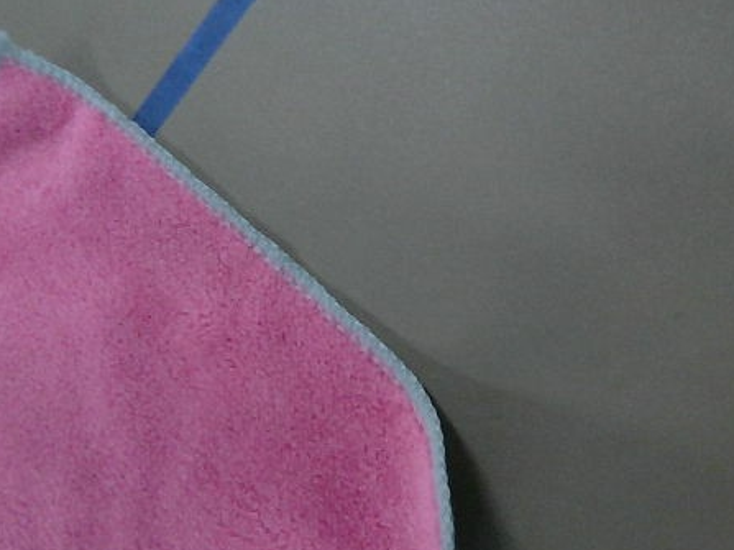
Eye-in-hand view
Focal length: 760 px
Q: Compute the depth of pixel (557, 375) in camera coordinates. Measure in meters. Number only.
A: 0.206
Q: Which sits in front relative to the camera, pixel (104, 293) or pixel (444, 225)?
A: pixel (444, 225)
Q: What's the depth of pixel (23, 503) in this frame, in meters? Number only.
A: 0.263
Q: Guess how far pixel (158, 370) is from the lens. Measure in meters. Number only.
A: 0.245
